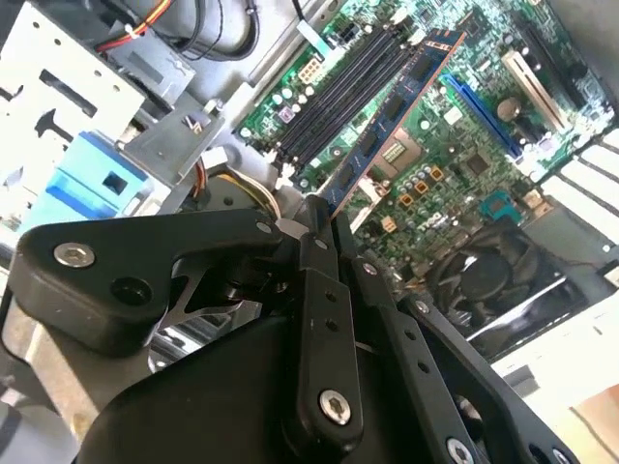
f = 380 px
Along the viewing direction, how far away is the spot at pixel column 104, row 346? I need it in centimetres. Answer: approximately 6.5 centimetres
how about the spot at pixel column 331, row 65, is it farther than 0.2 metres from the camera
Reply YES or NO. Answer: YES
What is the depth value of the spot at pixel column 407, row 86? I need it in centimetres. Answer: approximately 14.9 centimetres
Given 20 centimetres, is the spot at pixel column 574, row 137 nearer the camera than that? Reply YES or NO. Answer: NO
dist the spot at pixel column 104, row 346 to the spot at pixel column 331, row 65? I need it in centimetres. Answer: approximately 29.7 centimetres
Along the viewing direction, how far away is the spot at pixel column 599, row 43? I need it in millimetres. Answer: approximately 283 millimetres
